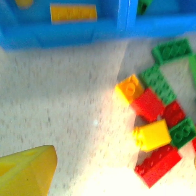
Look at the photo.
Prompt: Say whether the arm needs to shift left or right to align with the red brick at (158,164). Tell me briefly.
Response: The red brick at (158,164)? right.

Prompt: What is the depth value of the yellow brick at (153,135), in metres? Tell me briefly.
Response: Estimated at 0.223 meters.

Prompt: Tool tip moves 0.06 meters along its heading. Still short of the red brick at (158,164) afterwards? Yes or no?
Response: yes

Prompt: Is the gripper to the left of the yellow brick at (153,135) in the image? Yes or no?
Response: yes

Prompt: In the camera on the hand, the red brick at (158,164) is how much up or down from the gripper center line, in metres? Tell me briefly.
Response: It's 0.110 meters down.

